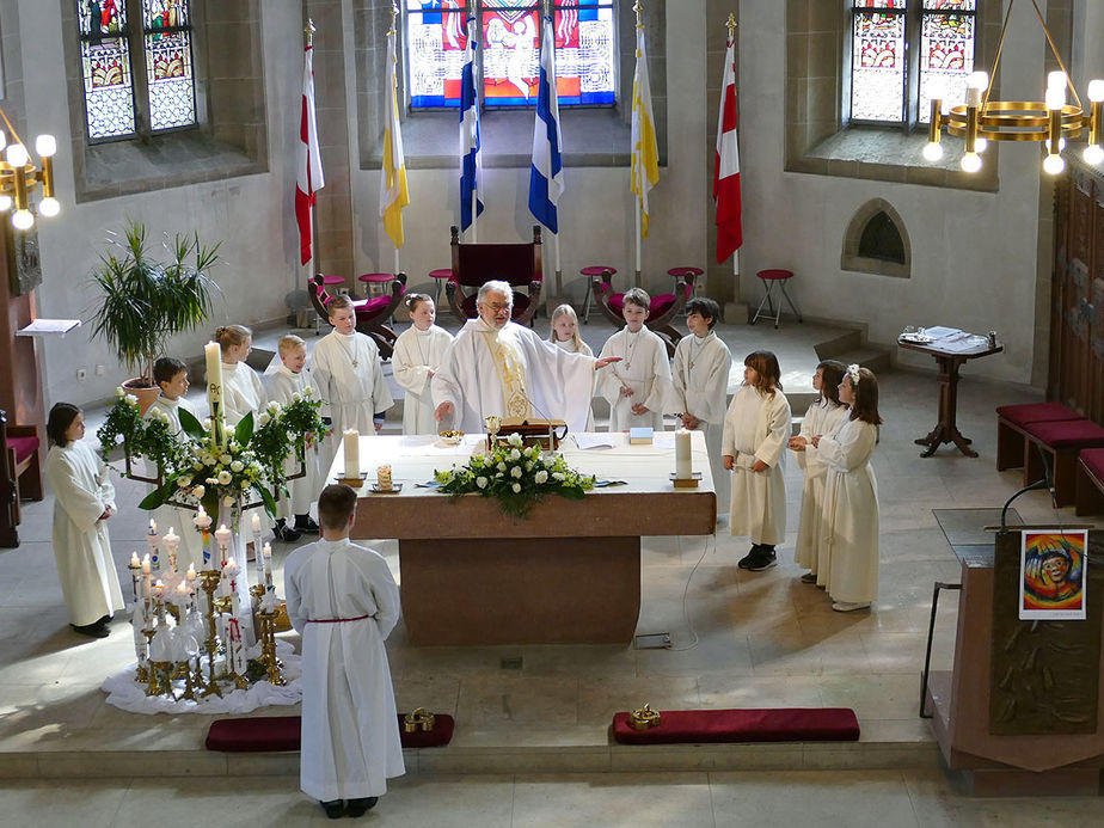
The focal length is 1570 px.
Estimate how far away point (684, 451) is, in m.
8.266
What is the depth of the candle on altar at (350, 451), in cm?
853.9
